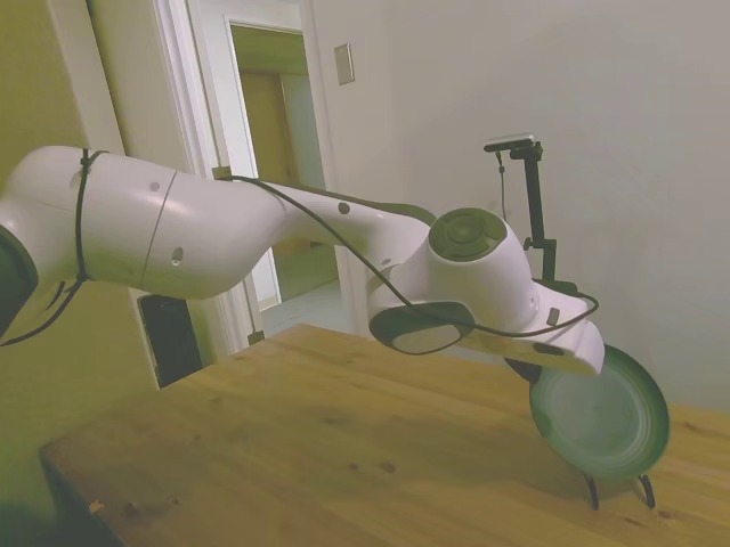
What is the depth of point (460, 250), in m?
0.40
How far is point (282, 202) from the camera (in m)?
0.45
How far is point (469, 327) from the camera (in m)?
0.46
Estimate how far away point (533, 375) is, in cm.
62.1
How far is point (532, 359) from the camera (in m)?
0.56
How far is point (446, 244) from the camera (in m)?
0.41
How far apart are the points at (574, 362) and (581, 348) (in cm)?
3.9
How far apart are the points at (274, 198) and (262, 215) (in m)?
0.03
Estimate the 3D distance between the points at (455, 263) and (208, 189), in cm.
22.4
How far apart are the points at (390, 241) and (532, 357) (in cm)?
23.1
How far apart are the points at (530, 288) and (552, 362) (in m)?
0.12
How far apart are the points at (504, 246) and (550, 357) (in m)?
0.20
